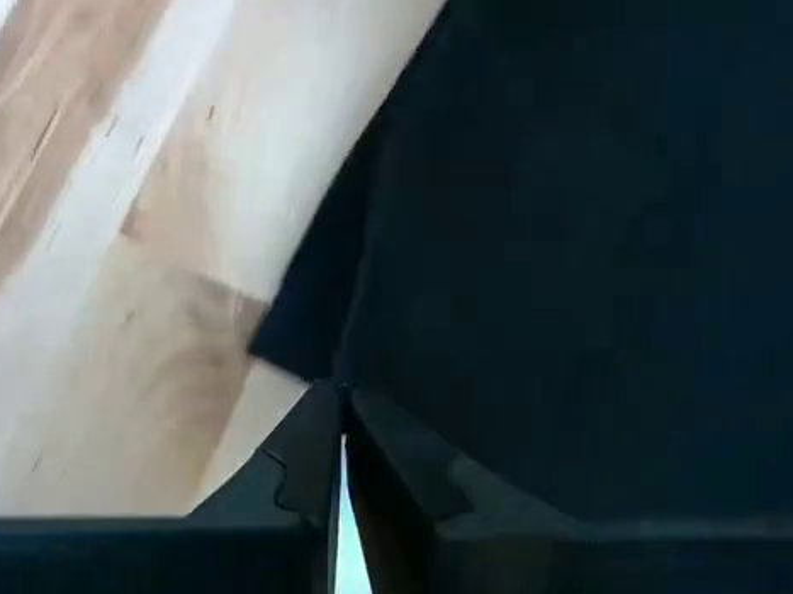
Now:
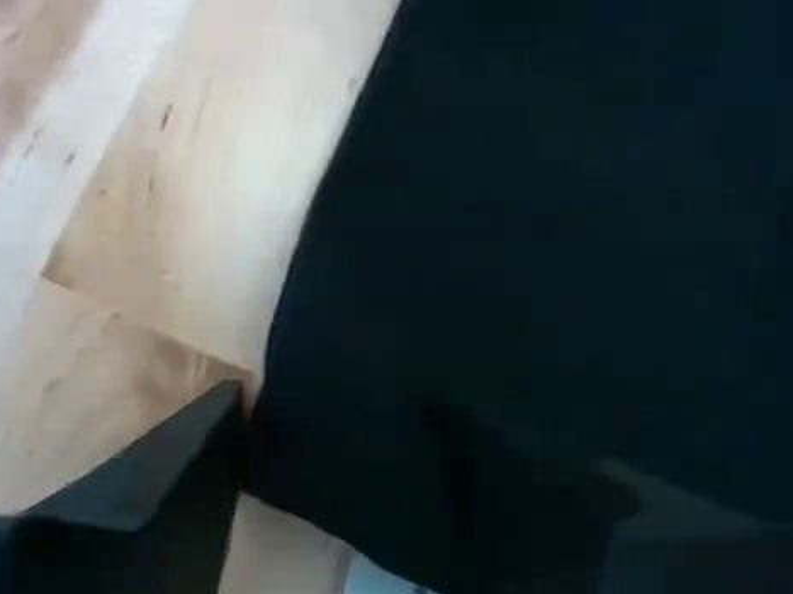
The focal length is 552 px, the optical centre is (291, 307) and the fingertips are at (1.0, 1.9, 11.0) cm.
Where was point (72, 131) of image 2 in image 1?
[141, 118]
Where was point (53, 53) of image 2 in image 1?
[125, 55]
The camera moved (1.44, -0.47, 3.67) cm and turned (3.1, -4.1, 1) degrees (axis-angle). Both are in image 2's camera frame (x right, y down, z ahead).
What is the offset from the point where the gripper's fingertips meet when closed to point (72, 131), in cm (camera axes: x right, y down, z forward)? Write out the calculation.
Same point in image 1: (141, 118)
Lens distortion: small
Without the rotation = (141, 118) rotated by (-3.1, 4.1, -1) degrees = (182, 156)
Disparity in x = 182 - 72 = 110 px
Pixels from centre = 182 - 291 = -109 px
Depth = (focal length * move right - pixels from centre * move ahead) / disparity = (552 * 1.44 - (-109) * 3.67) / 110 = (794.88 - (-400.03)) / 110 = 1194.91 / 110 = 10.9 cm
Right of the camera = (x - centre x) * depth / focal length = (72 - 291) * 10.9 / 552 = -4.3 cm
Down from the camera = (y - centre y) * depth / focal length = (131 - 307) * 10.9 / 552 = -3.5 cm
Offset = (right, down, depth) - fingertips = (-4.3, -3.5, 10.9) - (1.0, 1.9, 11.0) = (-5.3, -5.4, -0.1) cm
Between the fingers? no
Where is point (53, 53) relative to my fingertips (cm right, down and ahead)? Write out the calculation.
Same point in image 1: (125, 55)
Lens distortion: small
Without the rotation = (125, 55) rotated by (-3.1, 4.1, -1) degrees = (167, 97)
Disparity in x = 167 - 53 = 114 px
Pixels from centre = 167 - 291 = -124 px
Depth = (focal length * move right - pixels from centre * move ahead) / disparity = (552 * 1.44 - (-124) * 3.67) / 114 = (794.88 - (-455.08)) / 114 = 1249.96 / 114 = 11.0 cm
Right of the camera = (x - centre x) * depth / focal length = (53 - 291) * 11.0 / 552 = -4.7 cm
Down from the camera = (y - centre y) * depth / focal length = (53 - 307) * 11.0 / 552 = -5.1 cm
Offset = (right, down, depth) - fingertips = (-4.7, -5.1, 11.0) - (1.0, 1.9, 11.0) = (-5.7, -7.0, 0.0) cm
Between the fingers? no
